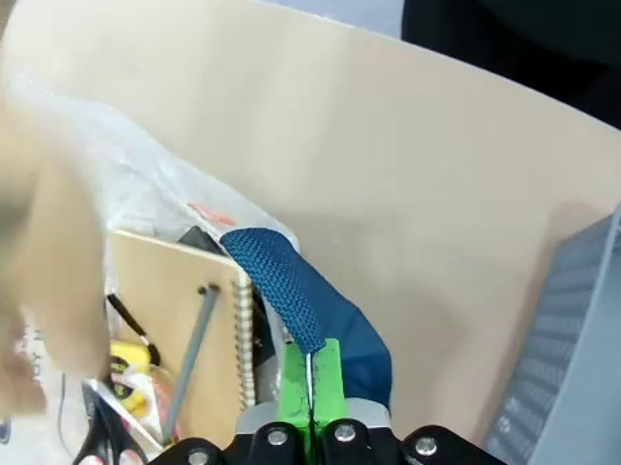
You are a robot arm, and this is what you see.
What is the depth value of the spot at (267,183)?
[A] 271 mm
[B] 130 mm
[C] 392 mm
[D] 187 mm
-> C
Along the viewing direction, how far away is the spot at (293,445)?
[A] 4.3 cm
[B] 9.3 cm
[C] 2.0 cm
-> B
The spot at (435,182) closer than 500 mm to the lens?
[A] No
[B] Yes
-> B
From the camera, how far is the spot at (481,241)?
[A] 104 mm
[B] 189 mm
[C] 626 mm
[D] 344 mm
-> D
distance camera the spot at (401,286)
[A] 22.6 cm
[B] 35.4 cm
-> B
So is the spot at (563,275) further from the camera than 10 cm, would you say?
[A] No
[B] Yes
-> B
